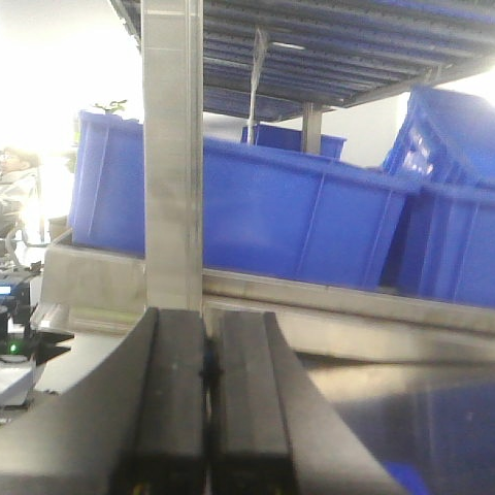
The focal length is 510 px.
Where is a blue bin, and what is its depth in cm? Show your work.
Position in the image: (471, 248)
Endpoints: (467, 303), (481, 190)
Size in the image = √((481 − 467)² + (303 − 190)²) = 114 px
Actual size ≈ 14.5 cm
Depth = focal length × actual size ÷ size in the image = 510 × 14.5 ÷ 114 = 64.9 cm
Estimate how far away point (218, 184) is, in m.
0.659
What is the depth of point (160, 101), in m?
0.524
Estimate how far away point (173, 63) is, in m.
0.517
